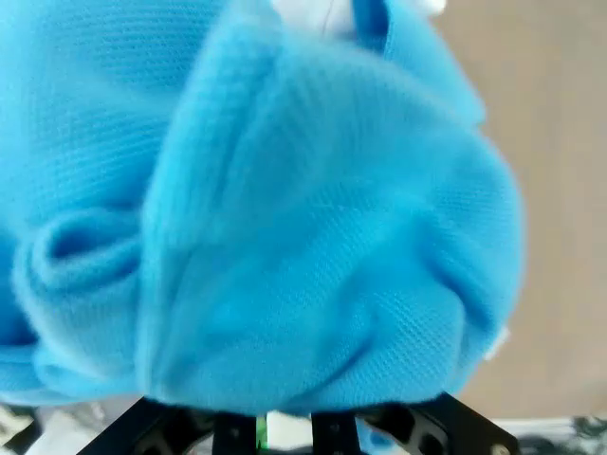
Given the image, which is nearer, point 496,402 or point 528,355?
point 528,355

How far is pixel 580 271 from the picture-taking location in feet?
0.700

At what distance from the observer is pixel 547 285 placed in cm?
22.6

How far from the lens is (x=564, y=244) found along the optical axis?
211 mm

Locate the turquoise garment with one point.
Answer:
(313, 238)

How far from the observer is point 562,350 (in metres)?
0.239

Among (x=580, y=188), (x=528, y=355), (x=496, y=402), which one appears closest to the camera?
(x=580, y=188)

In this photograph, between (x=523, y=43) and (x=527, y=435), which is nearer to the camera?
(x=523, y=43)

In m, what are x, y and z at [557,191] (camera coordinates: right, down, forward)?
(0.184, -0.032, 0.201)

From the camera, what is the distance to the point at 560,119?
0.183m

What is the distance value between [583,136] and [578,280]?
0.381 ft

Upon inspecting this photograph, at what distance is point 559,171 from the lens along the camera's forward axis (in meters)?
0.196

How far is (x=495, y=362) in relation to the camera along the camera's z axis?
0.855 feet

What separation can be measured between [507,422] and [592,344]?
4.79 inches

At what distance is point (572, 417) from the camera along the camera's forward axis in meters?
0.259

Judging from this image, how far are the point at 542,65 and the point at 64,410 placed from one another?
359.5 cm

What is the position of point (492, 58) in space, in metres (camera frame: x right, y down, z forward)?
(0.126, -0.117, 0.183)

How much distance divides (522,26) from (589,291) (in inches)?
8.52
